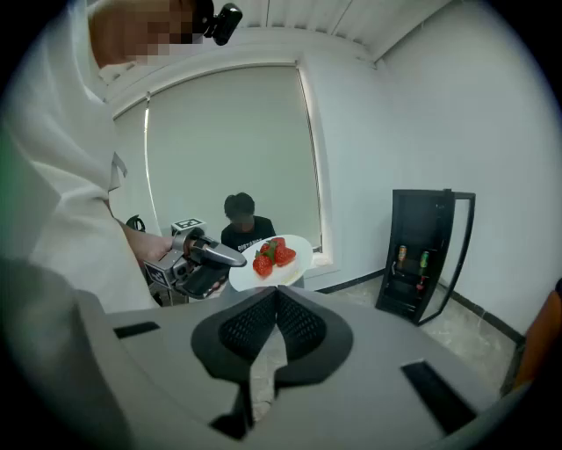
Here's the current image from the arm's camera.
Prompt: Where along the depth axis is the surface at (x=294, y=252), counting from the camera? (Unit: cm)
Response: 20.0 centimeters

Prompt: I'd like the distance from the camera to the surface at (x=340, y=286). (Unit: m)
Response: 1.337 meters

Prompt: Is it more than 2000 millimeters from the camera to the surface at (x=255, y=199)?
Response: No

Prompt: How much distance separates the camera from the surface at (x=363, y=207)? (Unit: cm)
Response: 115.4 centimeters

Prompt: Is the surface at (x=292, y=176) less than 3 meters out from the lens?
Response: Yes

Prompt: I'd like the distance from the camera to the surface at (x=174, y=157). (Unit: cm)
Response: 106.5 centimeters

